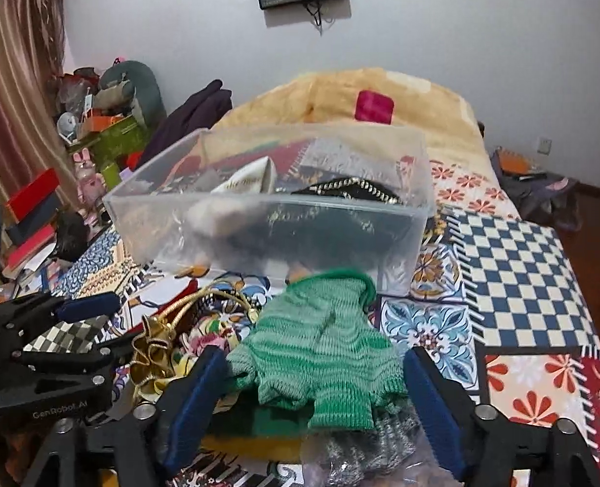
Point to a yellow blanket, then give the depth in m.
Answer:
(370,87), 0.644 m

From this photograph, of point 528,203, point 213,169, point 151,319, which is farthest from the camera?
point 528,203

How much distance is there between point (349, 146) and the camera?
0.306m

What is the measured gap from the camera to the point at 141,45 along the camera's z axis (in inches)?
54.00

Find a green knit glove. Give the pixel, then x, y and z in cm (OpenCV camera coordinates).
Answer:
(322, 349), at (0.9, 4.4, 12.1)

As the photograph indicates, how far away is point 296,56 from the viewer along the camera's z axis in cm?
131.9

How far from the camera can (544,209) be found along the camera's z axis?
0.992m

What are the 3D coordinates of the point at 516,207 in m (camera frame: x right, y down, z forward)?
(0.943, -0.187, 1.072)

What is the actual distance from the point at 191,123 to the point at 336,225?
2.695 feet

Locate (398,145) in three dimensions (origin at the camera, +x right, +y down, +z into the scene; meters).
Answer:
(0.098, -0.102, 0.284)

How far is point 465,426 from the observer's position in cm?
5.9

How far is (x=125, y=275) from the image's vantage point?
0.261m

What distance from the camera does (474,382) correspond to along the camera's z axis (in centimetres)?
14.5

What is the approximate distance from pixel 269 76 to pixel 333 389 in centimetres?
163.1

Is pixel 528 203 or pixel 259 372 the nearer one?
pixel 259 372

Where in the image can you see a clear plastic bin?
(410, 246)

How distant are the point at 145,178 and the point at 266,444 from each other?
0.254 meters

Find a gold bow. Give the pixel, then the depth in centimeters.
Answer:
(151, 359), 13.6 centimeters

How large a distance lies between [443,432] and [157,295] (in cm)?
23.3

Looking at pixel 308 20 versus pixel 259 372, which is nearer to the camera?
pixel 259 372

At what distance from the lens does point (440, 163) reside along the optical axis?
49.6 cm
